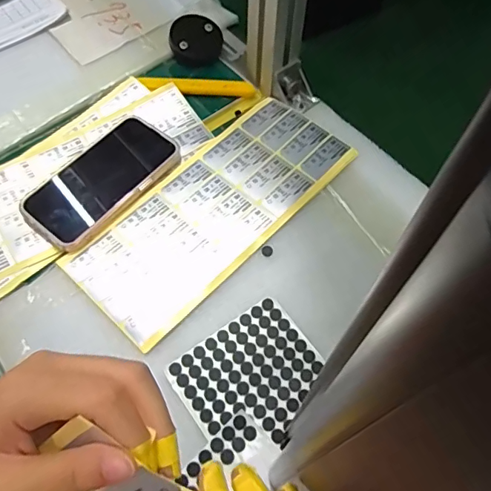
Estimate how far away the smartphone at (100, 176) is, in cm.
47.2
